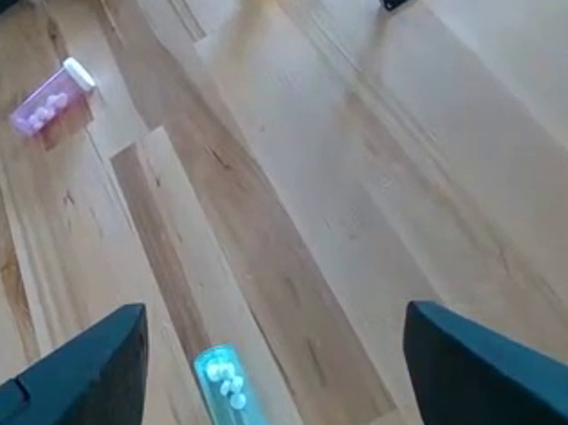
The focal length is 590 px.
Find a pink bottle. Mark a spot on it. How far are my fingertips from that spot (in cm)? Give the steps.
Where the fingertips would meet: pixel (286, 325), depth ≈ 10.9 cm
Pink bottle: pixel (67, 87), depth ≈ 43.1 cm
Forward = object depth - fingertip depth = 43.1 - 10.9 = 32.2 cm
Right of the fingertips ≈ -13.0 cm
Down from the fingertips ≈ -12.0 cm
Total distance = sqrt(forward^2 + right^2 + down^2) = sqrt(32.2^2 + (-13.0)^2 + (-12.0)^2) = 36.7 cm
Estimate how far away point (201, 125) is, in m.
0.382
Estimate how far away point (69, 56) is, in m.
0.460
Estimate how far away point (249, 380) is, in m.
0.301
